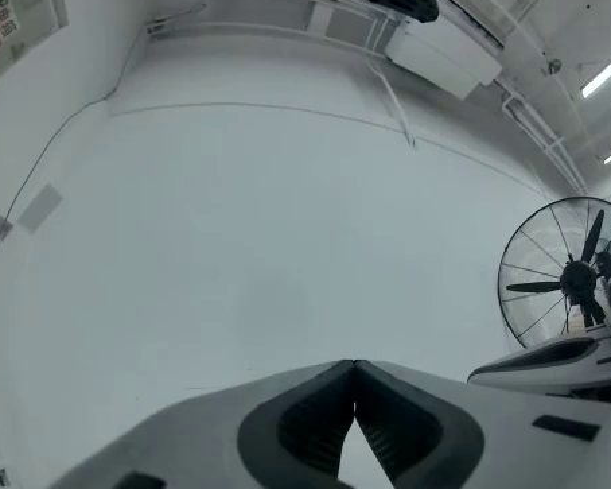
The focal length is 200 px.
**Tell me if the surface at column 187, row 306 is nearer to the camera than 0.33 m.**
Nope.

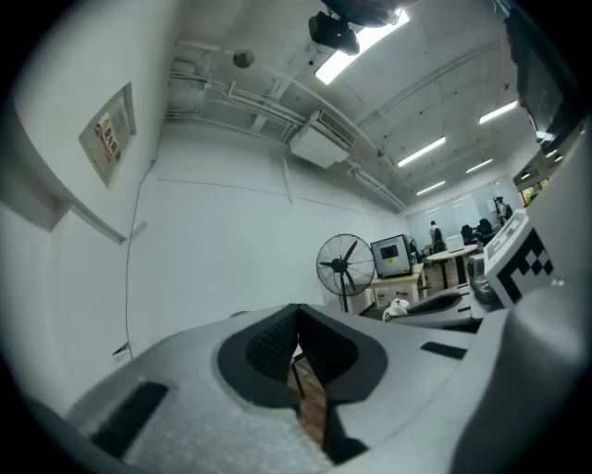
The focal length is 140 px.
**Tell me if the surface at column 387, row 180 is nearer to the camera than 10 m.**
Yep.

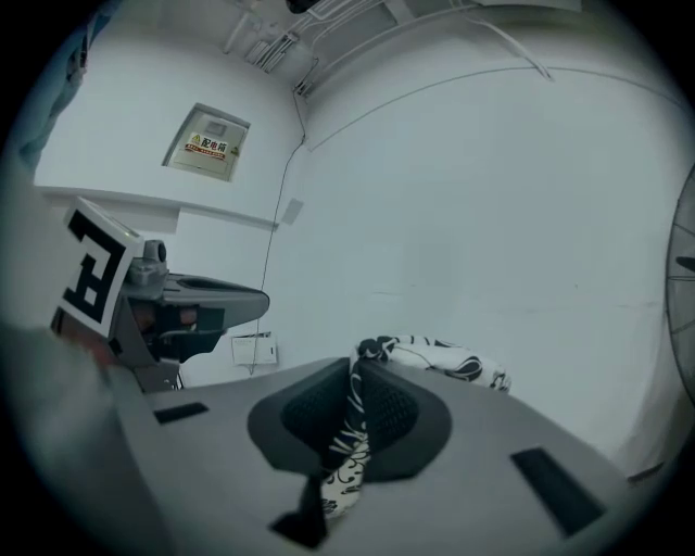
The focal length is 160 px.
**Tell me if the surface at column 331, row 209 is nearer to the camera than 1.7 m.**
Yep.

